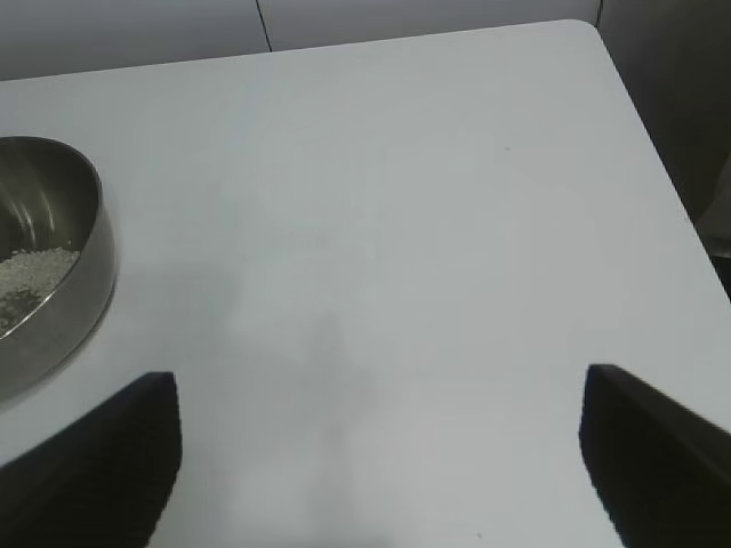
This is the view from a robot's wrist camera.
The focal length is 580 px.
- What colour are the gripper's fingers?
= Black
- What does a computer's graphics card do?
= It processes and produces the images that are shown on the screen.
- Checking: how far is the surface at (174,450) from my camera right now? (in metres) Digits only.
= 0.119
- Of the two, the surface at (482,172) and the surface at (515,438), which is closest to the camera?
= surface at (515,438)
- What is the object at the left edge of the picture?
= It is a round, grey metal bowl or pot, only partly in view.
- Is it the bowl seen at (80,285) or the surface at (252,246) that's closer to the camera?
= bowl seen at (80,285)
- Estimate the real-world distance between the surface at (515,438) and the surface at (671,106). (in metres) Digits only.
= 0.566
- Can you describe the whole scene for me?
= The view looks down on a plain, pale surface that is mostly empty. A round metal vessel with small pale grains in it is partly in view on the left. Two dark gripper fingers reach in from the bottom corners.
